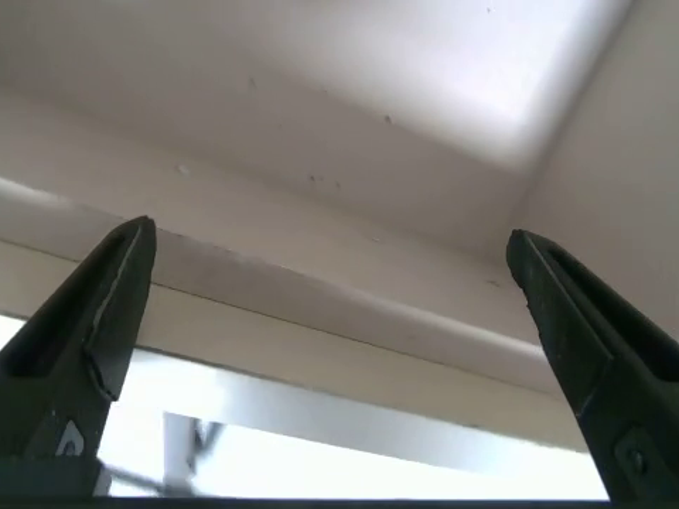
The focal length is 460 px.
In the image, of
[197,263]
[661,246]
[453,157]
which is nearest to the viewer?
[197,263]

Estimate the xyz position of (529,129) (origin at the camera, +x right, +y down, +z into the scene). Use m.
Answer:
(0.113, -0.075, 0.287)

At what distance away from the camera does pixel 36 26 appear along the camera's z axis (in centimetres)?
21.6

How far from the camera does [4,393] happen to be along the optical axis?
0.249 feet

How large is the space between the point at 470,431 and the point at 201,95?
20.4 centimetres

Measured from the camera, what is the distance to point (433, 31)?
0.25 m

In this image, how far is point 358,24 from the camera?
0.805ft

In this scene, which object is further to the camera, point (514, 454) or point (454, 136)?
point (454, 136)

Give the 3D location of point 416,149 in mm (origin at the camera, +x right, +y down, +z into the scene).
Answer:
(45, -63, 282)

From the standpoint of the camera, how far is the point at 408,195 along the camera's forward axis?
29.3 centimetres

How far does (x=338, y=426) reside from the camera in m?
0.15

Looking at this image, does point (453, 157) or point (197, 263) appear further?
point (453, 157)

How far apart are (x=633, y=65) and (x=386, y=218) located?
5.92 inches

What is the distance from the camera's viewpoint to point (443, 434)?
15.7 cm

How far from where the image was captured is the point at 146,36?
0.739 feet

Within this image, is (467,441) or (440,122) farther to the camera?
(440,122)

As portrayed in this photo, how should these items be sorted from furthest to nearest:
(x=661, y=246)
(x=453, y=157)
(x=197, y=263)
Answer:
(x=453, y=157)
(x=661, y=246)
(x=197, y=263)

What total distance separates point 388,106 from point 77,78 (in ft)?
0.55

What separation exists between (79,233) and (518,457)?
0.16 m

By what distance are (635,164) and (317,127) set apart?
0.16 meters

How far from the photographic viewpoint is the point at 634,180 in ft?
0.76

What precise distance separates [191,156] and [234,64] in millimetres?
54

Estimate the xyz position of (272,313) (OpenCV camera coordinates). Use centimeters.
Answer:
(-2.5, 2.2, 16.9)
